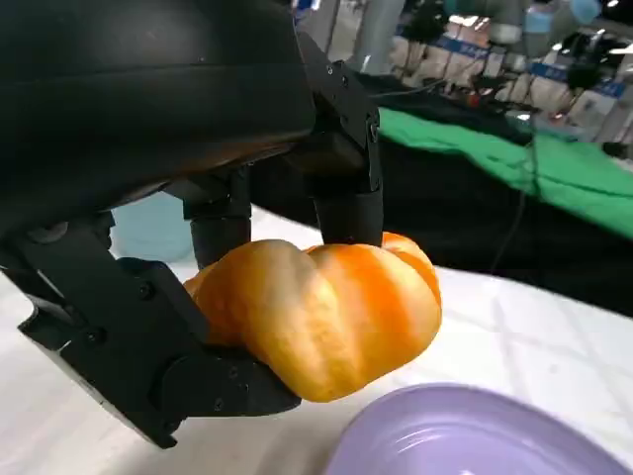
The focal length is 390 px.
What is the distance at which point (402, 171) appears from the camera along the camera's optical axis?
606mm

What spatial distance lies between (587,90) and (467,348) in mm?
5682

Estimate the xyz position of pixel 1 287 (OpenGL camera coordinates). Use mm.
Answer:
(-206, -31, -247)

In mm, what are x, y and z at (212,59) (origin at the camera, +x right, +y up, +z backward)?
(-19, 31, -67)

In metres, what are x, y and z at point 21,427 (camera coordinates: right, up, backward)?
(-0.139, -0.087, -0.178)

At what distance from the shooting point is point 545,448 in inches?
8.74

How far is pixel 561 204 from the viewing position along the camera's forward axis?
570 millimetres

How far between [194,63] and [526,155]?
728 millimetres

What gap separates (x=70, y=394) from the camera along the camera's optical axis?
19.7cm

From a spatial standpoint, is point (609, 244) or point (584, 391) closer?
point (584, 391)

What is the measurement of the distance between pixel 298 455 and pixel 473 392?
4.35 inches

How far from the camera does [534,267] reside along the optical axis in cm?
61.4

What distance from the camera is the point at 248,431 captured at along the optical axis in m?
0.205

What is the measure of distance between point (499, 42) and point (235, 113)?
102.5 cm

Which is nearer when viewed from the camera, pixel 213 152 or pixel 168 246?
pixel 213 152

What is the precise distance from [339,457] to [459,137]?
0.599m

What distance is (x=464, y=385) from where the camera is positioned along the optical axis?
23.4 cm

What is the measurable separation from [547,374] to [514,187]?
0.347 metres

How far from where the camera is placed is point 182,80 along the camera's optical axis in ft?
0.207

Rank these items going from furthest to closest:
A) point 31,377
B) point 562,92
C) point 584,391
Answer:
point 562,92 > point 584,391 > point 31,377

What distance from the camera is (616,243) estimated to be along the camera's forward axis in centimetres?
57.7

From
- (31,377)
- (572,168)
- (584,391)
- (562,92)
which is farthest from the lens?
(562,92)

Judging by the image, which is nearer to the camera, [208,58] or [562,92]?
[208,58]
